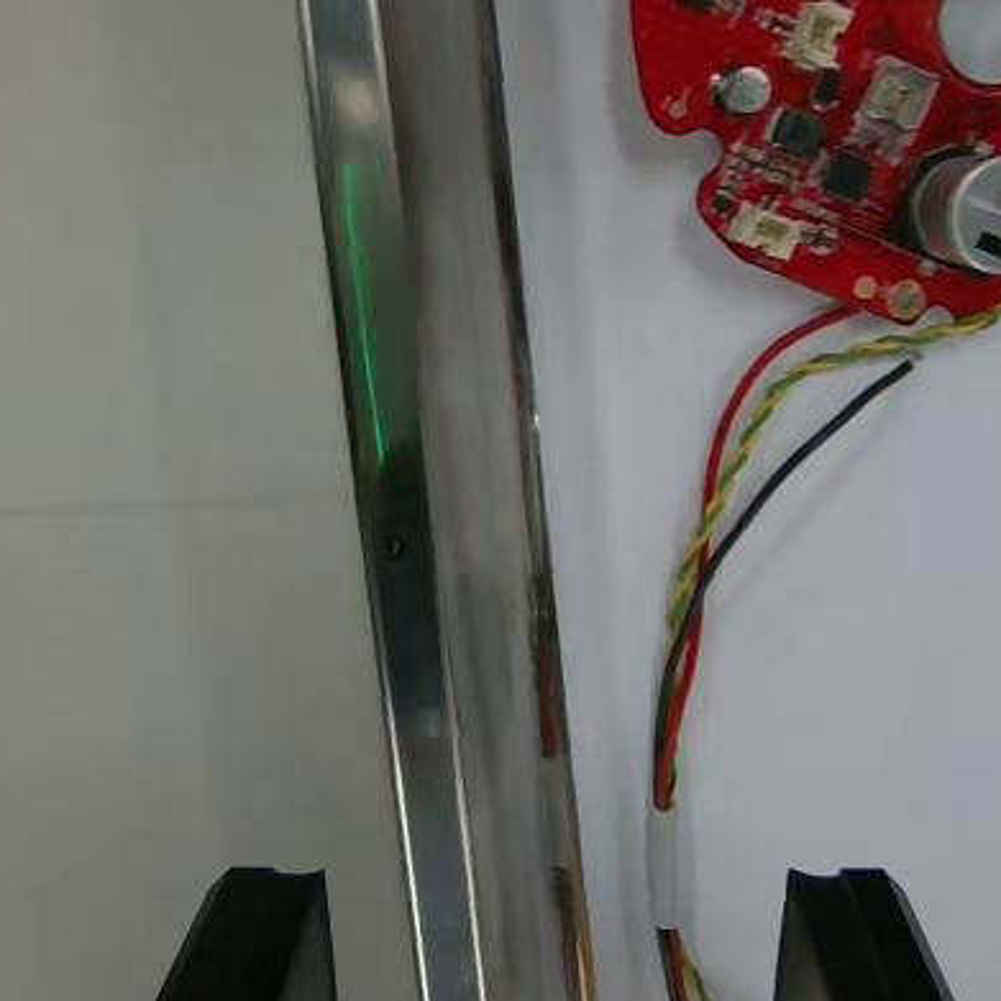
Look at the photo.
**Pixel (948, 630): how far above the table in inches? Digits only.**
0.0

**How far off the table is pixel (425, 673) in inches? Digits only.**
1.2

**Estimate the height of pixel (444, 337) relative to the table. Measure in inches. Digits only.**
0.8

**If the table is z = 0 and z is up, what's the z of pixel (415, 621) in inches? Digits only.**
1.2

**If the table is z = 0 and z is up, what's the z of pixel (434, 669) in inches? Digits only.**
1.2

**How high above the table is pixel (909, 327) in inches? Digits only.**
0.0

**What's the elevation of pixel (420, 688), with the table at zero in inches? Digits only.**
1.2

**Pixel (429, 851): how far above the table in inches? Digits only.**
1.2

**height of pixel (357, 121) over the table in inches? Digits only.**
1.1

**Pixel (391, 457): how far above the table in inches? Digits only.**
1.2

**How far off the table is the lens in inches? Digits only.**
6.6

